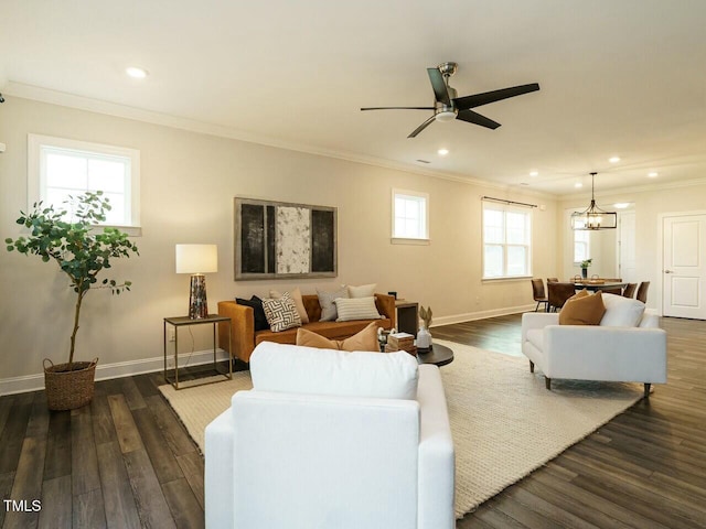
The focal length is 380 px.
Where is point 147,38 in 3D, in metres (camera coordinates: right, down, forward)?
(-1.43, -1.58, 2.65)

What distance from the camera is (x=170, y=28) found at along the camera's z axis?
254 cm

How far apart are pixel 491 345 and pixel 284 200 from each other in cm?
338

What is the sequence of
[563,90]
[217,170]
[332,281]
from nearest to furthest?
[563,90] → [217,170] → [332,281]

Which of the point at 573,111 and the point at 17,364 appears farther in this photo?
the point at 573,111

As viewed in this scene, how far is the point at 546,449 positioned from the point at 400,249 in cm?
414

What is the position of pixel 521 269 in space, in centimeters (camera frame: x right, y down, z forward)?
(372, 11, 844)

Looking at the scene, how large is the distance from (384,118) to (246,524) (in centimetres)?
388

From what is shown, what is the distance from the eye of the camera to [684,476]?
2086 mm

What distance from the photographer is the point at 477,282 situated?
743 centimetres

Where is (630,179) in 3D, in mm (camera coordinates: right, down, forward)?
(5272, -1624, 7258)

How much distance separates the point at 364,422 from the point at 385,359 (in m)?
0.25

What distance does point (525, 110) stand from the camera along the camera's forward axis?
401 cm

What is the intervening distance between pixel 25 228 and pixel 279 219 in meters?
2.49

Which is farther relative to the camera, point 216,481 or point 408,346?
point 408,346

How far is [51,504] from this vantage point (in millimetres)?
1871

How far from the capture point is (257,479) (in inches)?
53.6

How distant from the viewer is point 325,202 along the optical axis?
5367 millimetres

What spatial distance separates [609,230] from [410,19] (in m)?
8.33

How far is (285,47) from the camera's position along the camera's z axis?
2795 mm

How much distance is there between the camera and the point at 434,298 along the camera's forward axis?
6.72 m

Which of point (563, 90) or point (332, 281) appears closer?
point (563, 90)

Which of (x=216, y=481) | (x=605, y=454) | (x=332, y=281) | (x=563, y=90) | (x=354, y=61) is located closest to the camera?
(x=216, y=481)
